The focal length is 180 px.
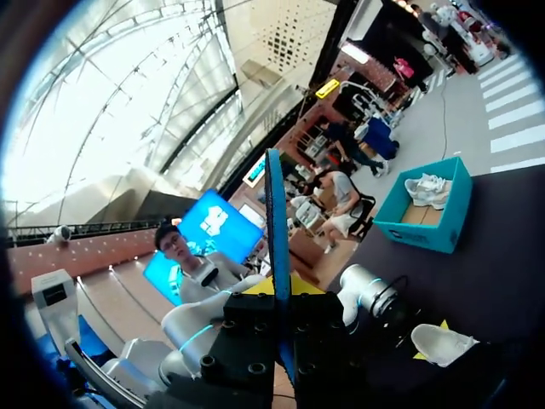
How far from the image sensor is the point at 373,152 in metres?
3.986

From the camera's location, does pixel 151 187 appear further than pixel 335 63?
No

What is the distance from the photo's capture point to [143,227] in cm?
406.3

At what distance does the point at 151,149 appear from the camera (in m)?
4.054

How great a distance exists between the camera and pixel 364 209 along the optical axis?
1916 mm

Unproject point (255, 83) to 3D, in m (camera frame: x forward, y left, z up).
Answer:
(5.205, 1.011, 4.476)

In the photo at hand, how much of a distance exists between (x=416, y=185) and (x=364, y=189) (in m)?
3.214

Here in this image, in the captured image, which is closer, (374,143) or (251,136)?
(374,143)

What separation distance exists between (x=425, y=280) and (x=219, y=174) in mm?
6777

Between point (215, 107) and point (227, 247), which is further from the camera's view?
point (215, 107)

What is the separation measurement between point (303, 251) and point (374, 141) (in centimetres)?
251.9

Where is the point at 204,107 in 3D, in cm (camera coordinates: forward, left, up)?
(484.6, 263.9, 338.1)

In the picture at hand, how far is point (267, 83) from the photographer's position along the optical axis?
16.887ft

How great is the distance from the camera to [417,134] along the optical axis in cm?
251.8

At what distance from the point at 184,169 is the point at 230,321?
6.552 metres

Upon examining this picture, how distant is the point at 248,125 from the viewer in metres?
5.884

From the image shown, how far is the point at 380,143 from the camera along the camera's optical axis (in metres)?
3.006
